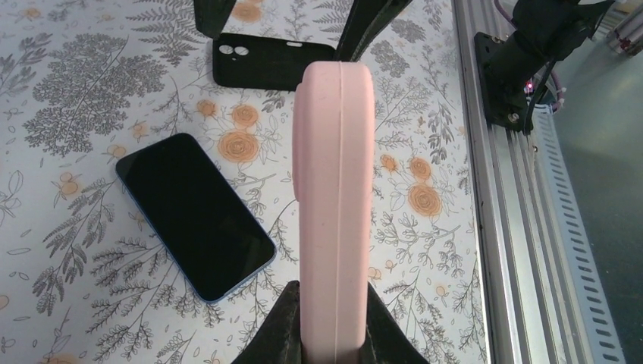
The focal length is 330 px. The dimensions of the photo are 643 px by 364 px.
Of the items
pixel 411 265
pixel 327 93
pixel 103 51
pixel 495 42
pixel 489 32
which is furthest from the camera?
pixel 489 32

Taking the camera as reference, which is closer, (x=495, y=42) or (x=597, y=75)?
(x=495, y=42)

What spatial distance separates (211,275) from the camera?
0.25m

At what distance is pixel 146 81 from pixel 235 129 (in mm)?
104

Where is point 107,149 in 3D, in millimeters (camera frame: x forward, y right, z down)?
(288, -191, -28)

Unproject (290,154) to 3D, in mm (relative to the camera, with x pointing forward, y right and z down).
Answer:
(338, -34, -27)

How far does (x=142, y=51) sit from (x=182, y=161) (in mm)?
153

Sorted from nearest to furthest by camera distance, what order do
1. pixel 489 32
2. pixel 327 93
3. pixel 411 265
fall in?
pixel 327 93 → pixel 411 265 → pixel 489 32

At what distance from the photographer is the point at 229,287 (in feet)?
0.83

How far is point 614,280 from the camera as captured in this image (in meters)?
0.37

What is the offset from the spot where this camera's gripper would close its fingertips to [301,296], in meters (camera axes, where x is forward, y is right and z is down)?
(-0.031, -0.006, -0.012)

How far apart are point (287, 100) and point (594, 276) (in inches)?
15.59

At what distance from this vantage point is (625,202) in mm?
440

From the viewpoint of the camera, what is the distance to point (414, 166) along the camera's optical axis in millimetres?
376

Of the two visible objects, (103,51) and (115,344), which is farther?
(103,51)

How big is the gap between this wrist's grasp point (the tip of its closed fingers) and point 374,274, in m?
0.21

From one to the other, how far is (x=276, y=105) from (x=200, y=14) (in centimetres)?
19.1

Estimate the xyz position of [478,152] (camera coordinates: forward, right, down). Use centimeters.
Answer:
(42.0, 19.9, -3.7)

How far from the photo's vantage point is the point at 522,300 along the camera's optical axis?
325 mm

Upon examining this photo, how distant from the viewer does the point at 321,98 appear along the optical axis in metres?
0.06

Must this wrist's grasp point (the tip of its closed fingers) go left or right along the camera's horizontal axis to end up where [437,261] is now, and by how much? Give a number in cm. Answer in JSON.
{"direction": "right", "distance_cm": 11.1}

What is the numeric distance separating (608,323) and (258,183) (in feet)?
1.26

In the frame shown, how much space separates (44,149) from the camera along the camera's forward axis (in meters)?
0.27

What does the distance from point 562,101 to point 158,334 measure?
60.9 centimetres

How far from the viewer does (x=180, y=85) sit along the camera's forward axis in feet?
1.13

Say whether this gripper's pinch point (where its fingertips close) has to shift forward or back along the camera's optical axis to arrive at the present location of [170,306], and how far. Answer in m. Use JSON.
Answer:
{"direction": "forward", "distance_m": 0.147}

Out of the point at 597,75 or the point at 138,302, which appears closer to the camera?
the point at 138,302
